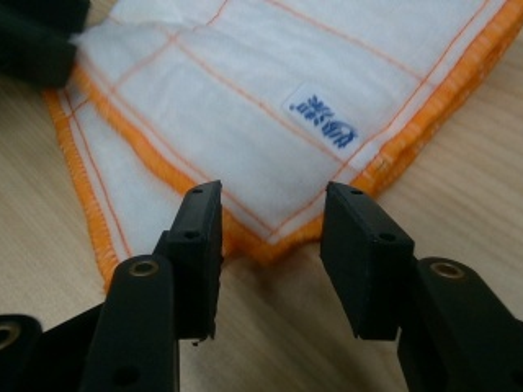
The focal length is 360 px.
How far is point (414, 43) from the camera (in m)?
0.130
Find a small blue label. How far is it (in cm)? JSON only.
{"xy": [322, 115], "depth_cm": 11.1}
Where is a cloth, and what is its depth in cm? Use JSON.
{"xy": [285, 74], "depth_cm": 12.3}
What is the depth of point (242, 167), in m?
0.109
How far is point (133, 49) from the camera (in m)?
0.157
